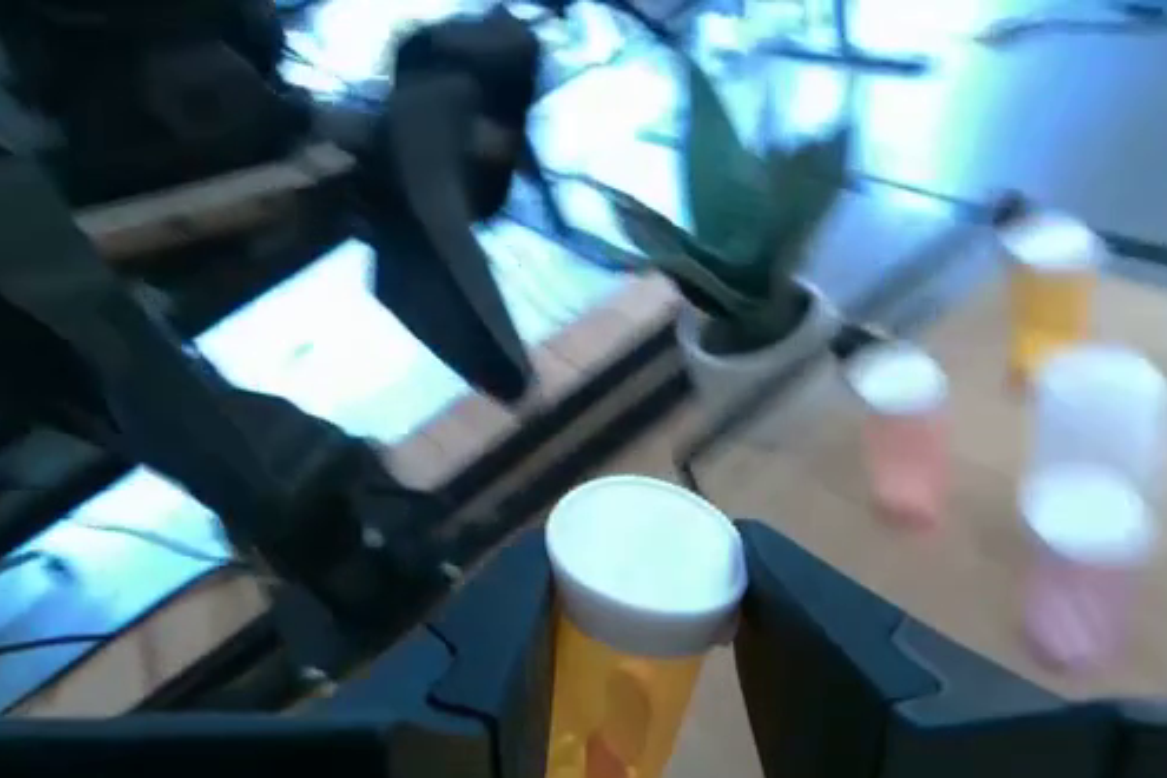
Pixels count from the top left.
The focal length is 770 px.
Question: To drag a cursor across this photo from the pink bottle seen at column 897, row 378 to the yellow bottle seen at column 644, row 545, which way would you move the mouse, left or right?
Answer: Left.

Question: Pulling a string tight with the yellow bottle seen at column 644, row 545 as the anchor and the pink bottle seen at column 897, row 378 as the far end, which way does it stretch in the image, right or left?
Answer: Right.

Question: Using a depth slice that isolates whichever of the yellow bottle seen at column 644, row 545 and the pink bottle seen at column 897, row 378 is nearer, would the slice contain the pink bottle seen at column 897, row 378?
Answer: No.

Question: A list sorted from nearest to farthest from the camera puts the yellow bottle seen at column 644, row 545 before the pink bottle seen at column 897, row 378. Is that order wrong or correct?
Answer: Correct.

